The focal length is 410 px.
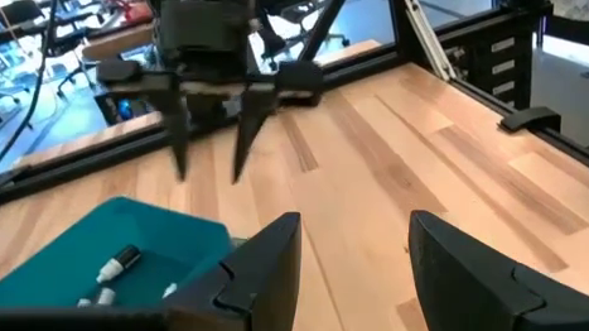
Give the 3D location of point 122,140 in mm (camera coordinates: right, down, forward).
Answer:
(-291, -42, 715)

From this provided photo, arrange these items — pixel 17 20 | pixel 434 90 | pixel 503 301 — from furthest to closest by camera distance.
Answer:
pixel 17 20 → pixel 434 90 → pixel 503 301

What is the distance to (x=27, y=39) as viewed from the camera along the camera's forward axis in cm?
383.7

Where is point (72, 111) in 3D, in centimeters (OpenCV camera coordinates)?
(-201.1, -48.8, 382.4)

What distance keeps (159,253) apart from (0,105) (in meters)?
4.903

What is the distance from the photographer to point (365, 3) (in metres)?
3.794

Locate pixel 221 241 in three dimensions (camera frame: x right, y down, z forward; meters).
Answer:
(-0.061, 0.065, 0.351)

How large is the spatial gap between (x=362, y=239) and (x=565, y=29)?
261.0 cm

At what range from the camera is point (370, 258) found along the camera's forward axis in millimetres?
361

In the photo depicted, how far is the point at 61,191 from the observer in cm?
65.2

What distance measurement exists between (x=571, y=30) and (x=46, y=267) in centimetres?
274.9

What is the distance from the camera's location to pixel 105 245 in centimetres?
44.2

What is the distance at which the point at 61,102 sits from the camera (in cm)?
416.2

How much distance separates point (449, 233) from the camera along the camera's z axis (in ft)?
0.287

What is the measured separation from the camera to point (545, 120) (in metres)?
0.446

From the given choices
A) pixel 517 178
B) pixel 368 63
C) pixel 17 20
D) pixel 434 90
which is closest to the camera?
pixel 517 178

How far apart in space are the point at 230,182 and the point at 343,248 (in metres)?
0.210

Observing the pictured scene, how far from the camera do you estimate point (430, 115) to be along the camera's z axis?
0.532m

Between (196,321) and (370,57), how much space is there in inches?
28.72

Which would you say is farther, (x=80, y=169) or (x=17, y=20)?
(x=17, y=20)

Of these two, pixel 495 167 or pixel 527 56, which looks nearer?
pixel 495 167

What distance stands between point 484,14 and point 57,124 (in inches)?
147.62

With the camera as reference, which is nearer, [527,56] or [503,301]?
[503,301]
